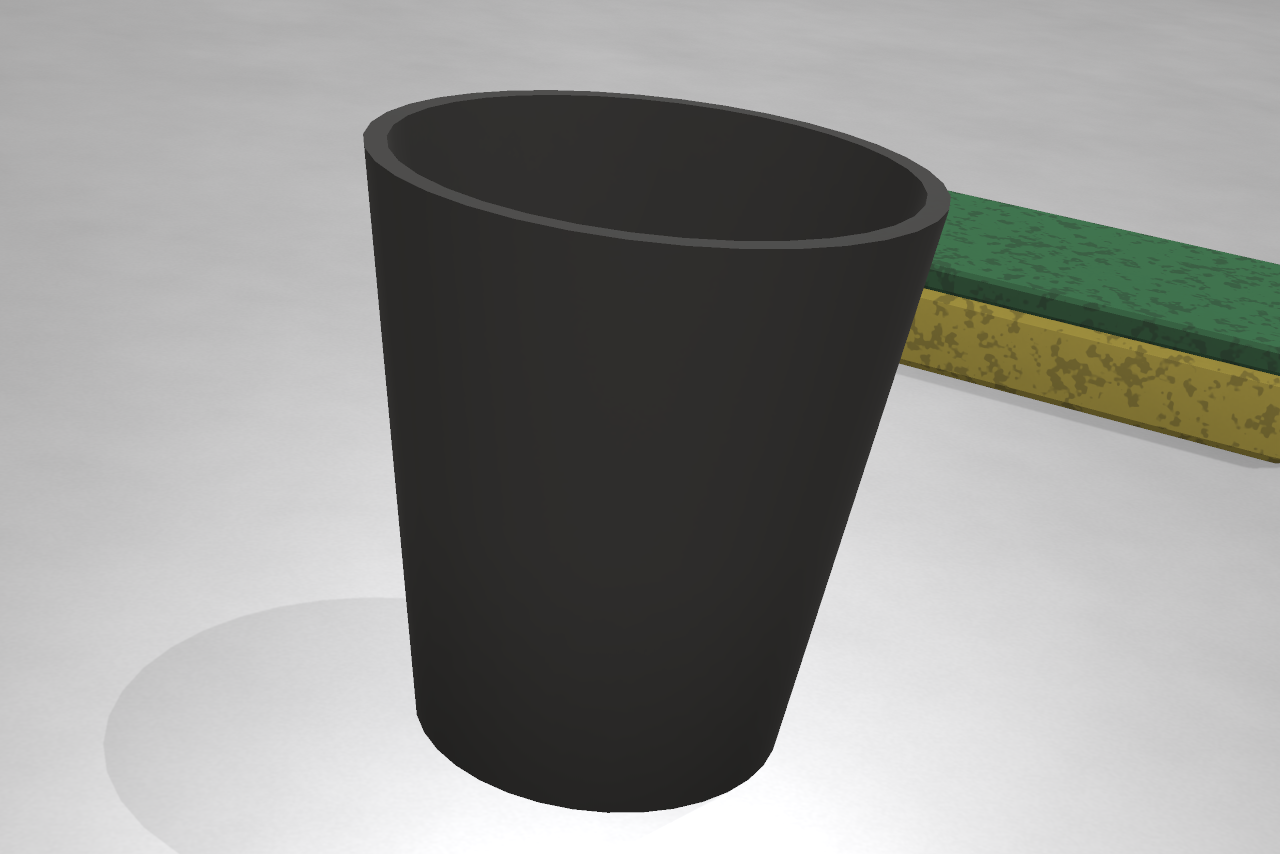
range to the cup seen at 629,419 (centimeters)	21.2
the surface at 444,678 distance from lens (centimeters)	24.4
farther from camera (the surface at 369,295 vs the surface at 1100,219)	surface at 1100,219
